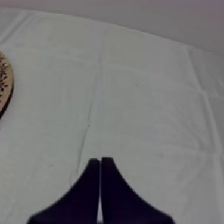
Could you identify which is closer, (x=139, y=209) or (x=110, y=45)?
(x=139, y=209)

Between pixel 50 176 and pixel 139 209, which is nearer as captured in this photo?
pixel 139 209

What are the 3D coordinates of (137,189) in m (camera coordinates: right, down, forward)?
(0.034, 0.100, 0.288)

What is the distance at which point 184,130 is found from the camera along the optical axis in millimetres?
383

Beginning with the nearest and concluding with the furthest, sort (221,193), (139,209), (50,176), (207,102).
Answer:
(139,209)
(50,176)
(221,193)
(207,102)

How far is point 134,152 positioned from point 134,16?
40.5cm

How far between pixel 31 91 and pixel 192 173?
0.937 feet

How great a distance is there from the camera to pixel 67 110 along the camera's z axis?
355mm

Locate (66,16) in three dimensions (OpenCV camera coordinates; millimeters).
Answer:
(-123, -254, 574)

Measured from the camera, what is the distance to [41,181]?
0.866 feet

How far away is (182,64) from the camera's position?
0.538m

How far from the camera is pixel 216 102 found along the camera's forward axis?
1.517 ft

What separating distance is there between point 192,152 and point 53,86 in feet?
0.839

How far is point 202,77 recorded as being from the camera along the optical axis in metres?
0.520

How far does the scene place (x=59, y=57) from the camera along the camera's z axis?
44.6cm

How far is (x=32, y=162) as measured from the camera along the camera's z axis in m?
0.278

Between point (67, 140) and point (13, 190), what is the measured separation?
0.103 m

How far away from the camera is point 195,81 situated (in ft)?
1.637

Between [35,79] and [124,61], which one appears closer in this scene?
[35,79]

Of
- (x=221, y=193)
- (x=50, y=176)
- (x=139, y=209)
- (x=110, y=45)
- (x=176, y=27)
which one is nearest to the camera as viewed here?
(x=139, y=209)

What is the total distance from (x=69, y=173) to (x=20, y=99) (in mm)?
152

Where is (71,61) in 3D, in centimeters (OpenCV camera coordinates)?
(-7.9, -9.9, 44.5)

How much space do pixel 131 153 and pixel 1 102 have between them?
0.207 meters
